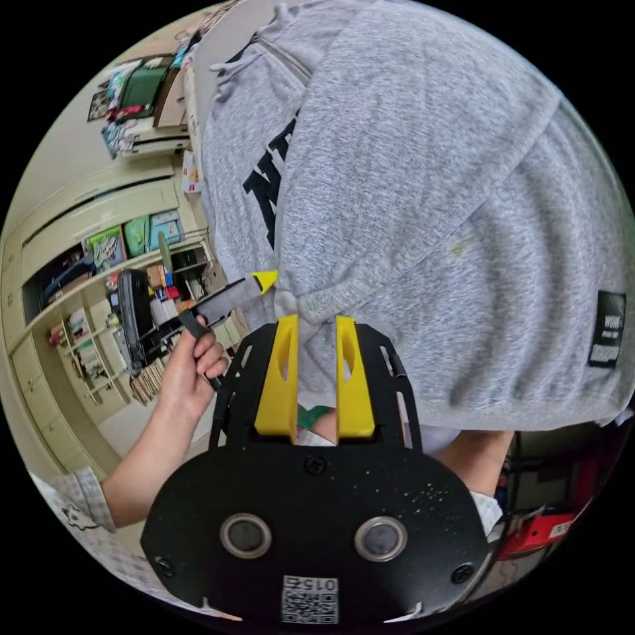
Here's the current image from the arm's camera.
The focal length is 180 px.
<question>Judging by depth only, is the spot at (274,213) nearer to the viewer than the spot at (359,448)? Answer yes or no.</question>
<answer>no</answer>
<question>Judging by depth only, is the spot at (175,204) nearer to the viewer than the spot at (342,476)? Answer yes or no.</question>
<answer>no</answer>
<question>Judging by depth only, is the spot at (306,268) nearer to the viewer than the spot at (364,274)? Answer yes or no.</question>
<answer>no</answer>
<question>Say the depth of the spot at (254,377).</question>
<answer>0.08 metres</answer>
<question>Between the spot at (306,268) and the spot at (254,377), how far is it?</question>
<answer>0.14 metres</answer>
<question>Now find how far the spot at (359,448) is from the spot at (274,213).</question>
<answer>0.23 metres</answer>
